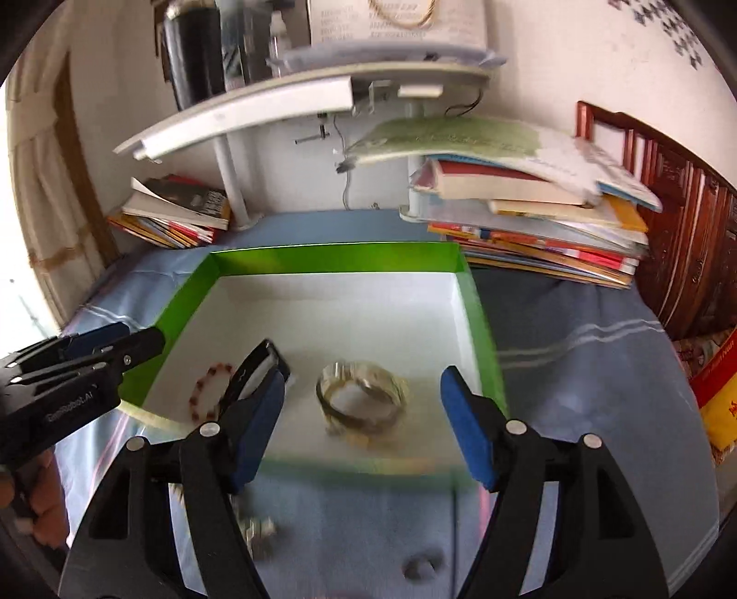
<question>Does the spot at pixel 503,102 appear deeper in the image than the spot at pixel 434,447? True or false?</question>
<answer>True.</answer>
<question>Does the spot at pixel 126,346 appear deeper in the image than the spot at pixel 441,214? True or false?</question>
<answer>False.</answer>
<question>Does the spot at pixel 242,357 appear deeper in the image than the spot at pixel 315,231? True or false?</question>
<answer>False.</answer>
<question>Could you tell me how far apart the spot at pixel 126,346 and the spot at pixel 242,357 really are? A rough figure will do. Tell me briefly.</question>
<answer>approx 15 cm</answer>
